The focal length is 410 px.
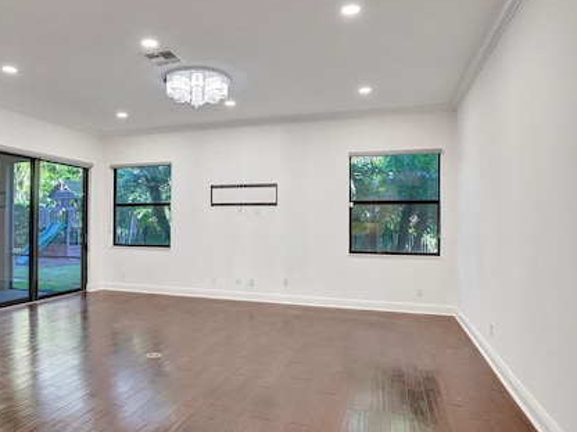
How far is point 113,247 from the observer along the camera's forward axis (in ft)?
24.4

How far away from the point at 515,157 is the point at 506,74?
0.75 meters

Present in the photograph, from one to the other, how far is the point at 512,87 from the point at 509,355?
2.08 metres

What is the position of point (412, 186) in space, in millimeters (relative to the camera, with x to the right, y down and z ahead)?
(1796, -441, 6348)

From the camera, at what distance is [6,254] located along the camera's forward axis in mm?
5664

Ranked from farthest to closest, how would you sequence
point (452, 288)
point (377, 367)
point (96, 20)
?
1. point (452, 288)
2. point (377, 367)
3. point (96, 20)

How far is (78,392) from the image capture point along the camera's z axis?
2.84 m

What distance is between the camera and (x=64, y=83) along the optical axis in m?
4.60

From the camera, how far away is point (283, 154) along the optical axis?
663 centimetres

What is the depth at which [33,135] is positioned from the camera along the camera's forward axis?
19.2ft

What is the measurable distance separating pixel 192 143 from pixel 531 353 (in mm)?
5697

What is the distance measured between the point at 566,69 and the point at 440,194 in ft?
12.9

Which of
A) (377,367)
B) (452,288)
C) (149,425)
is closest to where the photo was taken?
(149,425)

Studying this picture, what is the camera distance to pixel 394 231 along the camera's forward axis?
6.34 meters

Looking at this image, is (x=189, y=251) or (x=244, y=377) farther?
(x=189, y=251)

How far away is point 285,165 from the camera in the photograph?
21.7 feet

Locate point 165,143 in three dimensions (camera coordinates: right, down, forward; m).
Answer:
(-2.24, -1.32, 7.14)

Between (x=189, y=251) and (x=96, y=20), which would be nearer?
(x=96, y=20)

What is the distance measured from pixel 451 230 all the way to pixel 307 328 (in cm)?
261

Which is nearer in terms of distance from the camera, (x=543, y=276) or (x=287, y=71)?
(x=543, y=276)

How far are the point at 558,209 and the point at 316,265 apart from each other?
418cm

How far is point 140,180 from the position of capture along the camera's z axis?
7394mm

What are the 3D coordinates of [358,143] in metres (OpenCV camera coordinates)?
(1.02, -1.10, 6.37)
